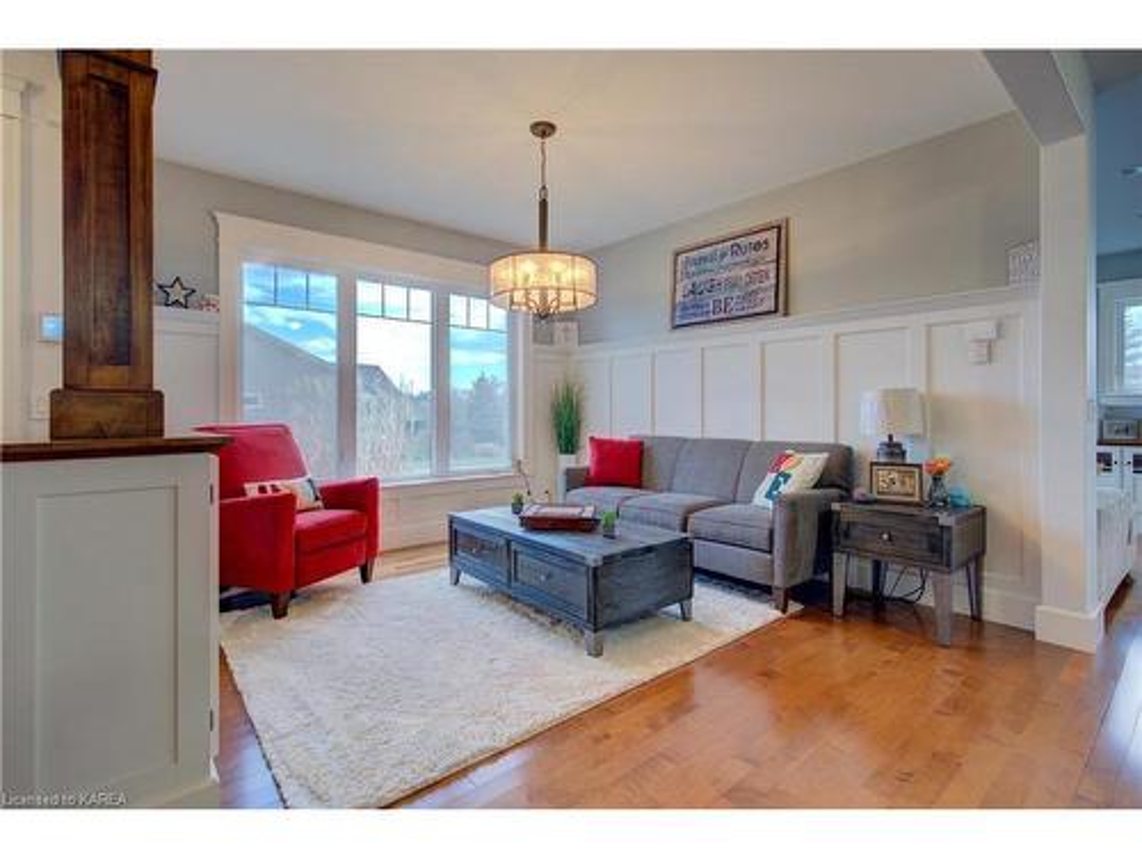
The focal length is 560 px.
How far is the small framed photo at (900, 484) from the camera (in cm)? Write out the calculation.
Endpoints: (869, 482), (923, 482)
Actual size: about 29.4 cm
Apparent size = 923 - 869 = 54 px
Distance = focal length * actual size / apparent size = 560 * 29.4 / 54 = 304.9 cm
